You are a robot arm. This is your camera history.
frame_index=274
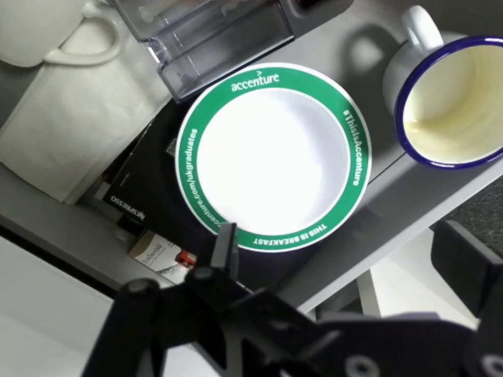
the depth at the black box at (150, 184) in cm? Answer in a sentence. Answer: In this image, the depth of the black box at (150, 184) is roughly 35.2 centimetres.
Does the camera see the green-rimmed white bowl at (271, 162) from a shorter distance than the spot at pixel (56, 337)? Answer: No
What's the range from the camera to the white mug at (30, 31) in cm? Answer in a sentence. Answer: In this image, the depth of the white mug at (30, 31) is roughly 27.0 centimetres.
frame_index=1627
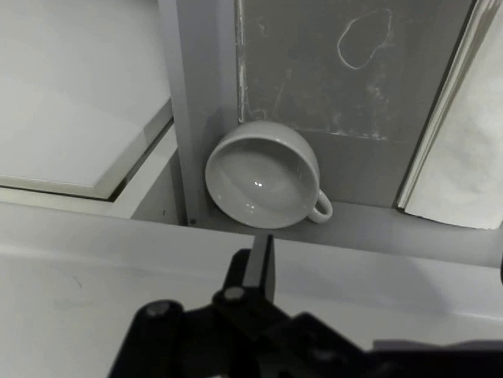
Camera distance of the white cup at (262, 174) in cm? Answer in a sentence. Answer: The range from the camera to the white cup at (262, 174) is 38.8 centimetres.
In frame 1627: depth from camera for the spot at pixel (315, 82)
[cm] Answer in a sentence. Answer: In camera coordinates, the spot at pixel (315, 82) has a depth of 34.8 centimetres.
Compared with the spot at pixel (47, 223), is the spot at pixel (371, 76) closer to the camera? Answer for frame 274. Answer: Yes
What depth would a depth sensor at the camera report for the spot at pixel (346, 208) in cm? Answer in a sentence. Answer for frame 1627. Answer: The spot at pixel (346, 208) is at a depth of 40.6 centimetres.
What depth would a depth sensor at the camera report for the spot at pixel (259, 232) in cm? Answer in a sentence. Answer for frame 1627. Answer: The distance from the camera to the spot at pixel (259, 232) is 38.7 centimetres.
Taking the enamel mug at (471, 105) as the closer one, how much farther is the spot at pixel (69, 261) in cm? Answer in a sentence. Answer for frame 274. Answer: Seen from the camera, the spot at pixel (69, 261) lies further off than the enamel mug at (471, 105) by about 6.9 centimetres.
